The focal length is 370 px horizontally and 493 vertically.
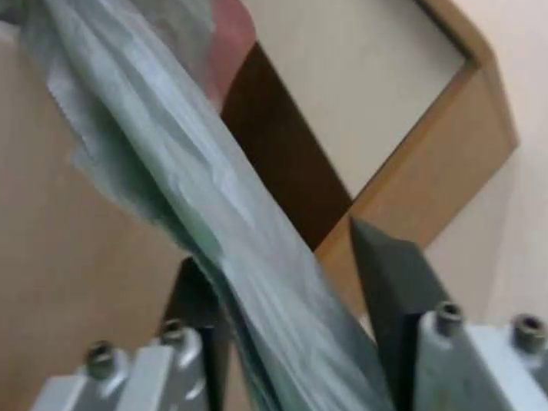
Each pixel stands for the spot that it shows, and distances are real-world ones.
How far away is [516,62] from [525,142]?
0.329 ft

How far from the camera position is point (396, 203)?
441mm

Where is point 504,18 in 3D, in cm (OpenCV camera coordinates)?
(38.2, -23.3, 62.6)

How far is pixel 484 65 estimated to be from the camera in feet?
1.12

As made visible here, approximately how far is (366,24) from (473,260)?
384 mm

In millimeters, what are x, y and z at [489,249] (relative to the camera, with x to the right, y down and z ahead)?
(352, 54, 612)

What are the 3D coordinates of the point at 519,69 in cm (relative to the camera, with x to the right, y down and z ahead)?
(39.5, -16.5, 60.7)

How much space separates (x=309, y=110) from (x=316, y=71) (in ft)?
0.12

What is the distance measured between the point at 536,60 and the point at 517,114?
0.224 feet

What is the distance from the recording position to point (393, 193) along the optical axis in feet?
1.37

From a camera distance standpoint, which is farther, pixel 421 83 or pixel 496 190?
pixel 496 190

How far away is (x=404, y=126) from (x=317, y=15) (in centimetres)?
15.1

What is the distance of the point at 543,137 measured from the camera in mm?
581

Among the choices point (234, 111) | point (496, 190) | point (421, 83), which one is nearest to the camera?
point (421, 83)

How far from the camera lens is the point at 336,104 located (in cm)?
42.3

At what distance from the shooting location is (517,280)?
58.6 centimetres

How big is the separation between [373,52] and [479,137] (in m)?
0.17

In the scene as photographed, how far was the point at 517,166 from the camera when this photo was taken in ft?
1.97

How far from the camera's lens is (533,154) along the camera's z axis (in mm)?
587

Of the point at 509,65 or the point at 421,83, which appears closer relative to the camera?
the point at 421,83

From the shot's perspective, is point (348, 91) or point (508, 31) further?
point (508, 31)

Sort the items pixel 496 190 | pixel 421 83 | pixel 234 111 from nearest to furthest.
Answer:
1. pixel 421 83
2. pixel 496 190
3. pixel 234 111

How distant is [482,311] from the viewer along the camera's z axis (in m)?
0.61
